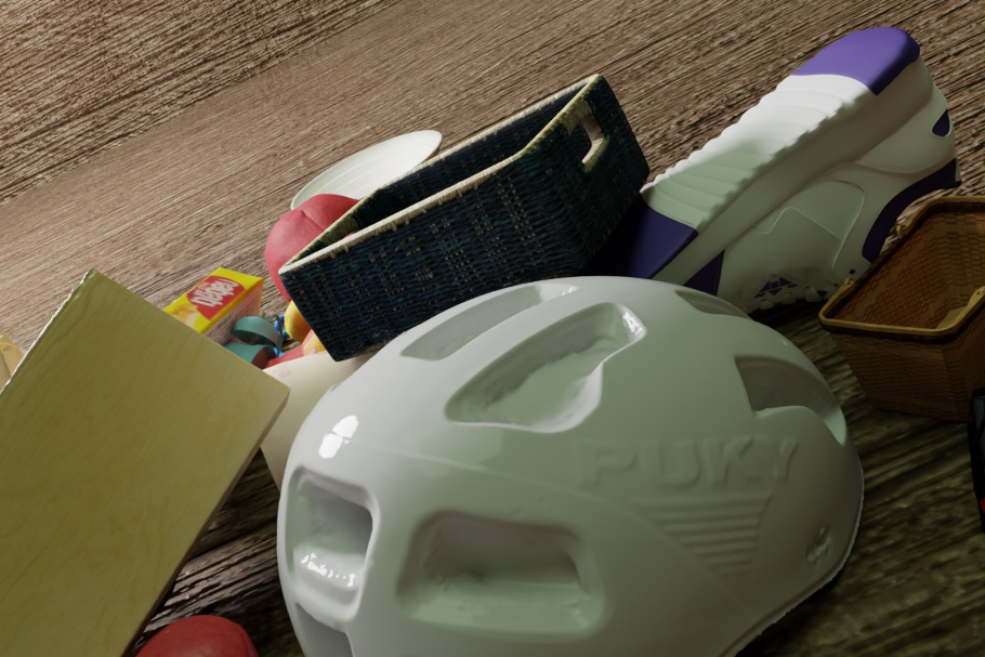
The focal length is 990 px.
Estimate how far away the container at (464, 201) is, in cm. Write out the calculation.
Endpoints: (305, 318), (639, 145)
Real size ≈ 22.6 cm
Size in the image = √((639 - 305)² + (318 - 145)²) = 376 px
Depth = focal length × real size / size in the image = 990 × 22.6 / 376 = 59.5 cm
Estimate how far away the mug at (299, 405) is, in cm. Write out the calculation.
Endpoints: (366, 355), (276, 485)
Real size ≈ 10.4 cm
Size in the image = √((366 - 276)² + (485 - 355)²) = 158 px
Depth = focal length × real size / size in the image = 990 × 10.4 / 158 = 65.2 cm
